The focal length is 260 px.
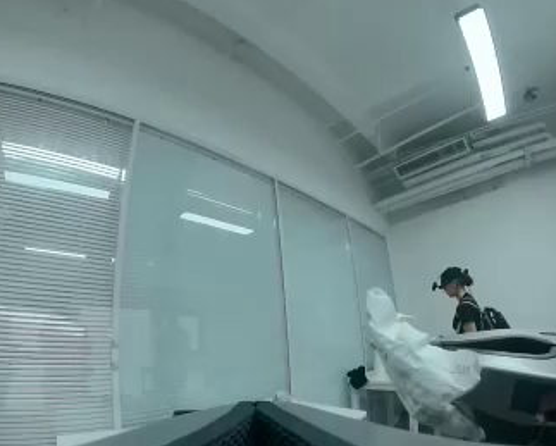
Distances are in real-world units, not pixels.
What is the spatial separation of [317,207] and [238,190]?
36.88 inches

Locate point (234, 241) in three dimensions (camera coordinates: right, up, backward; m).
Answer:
(-0.262, -0.112, -1.575)

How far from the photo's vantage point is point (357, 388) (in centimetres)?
181.9

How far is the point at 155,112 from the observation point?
145.9cm

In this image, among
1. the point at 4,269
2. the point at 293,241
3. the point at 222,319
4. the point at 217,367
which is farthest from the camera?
the point at 293,241

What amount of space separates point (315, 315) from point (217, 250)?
96.7cm

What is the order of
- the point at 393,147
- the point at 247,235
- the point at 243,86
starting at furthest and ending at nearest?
the point at 393,147 > the point at 243,86 > the point at 247,235

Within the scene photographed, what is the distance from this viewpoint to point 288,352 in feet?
5.168

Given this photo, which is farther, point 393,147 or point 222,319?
point 393,147

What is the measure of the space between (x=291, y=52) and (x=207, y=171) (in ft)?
4.676

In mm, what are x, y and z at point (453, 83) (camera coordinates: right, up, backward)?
(1838, 1527, -2460)

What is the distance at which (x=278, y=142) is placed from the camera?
2310 mm

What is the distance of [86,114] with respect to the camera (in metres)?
1.145

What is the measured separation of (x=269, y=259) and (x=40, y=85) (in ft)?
5.497

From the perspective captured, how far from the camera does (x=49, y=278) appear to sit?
78.3cm

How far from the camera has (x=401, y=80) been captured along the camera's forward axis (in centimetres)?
249.0

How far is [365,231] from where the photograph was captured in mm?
3153

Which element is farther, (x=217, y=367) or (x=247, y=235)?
(x=247, y=235)

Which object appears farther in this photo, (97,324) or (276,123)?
(276,123)

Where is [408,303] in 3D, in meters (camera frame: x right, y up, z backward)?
(1.798, -1.026, -3.258)

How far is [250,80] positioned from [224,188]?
1319 millimetres

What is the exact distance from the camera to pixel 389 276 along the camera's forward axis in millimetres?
3356

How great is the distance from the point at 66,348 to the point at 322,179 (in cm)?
250.5
